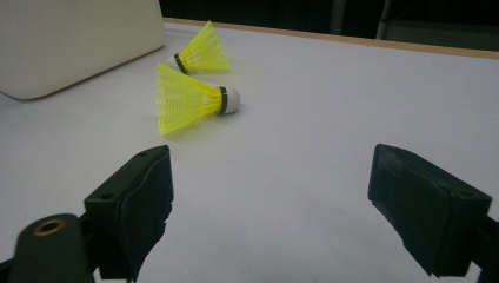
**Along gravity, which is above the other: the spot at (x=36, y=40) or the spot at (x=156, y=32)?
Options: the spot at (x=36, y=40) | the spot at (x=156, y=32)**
the spot at (x=36, y=40)

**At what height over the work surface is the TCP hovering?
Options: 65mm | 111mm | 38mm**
65mm

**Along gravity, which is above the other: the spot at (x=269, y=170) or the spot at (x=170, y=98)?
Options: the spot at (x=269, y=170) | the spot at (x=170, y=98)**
the spot at (x=170, y=98)

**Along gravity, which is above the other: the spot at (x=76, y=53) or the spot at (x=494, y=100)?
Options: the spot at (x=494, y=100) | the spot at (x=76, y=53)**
the spot at (x=76, y=53)

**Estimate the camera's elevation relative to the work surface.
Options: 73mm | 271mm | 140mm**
140mm

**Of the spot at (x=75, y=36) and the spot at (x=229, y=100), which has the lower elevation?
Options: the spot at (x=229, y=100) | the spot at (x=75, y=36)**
the spot at (x=229, y=100)

